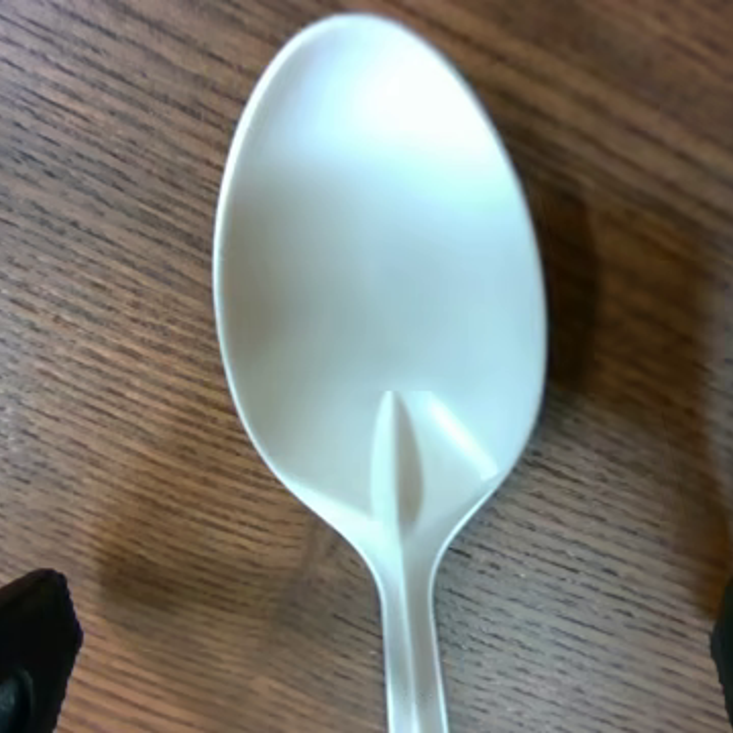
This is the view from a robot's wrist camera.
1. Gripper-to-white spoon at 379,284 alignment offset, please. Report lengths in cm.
left: 0.1 centimeters and up: 4.8 centimeters
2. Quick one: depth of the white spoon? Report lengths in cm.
7.7 centimeters
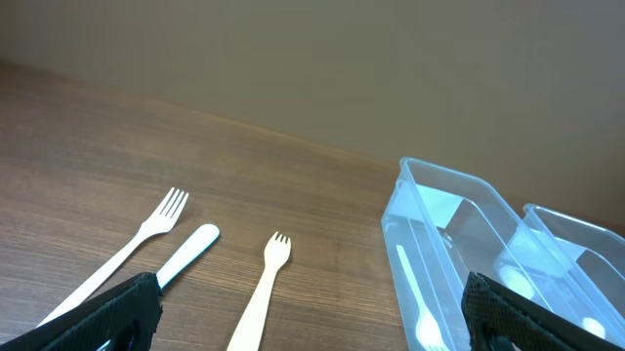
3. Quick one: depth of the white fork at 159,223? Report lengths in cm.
32.9 centimeters
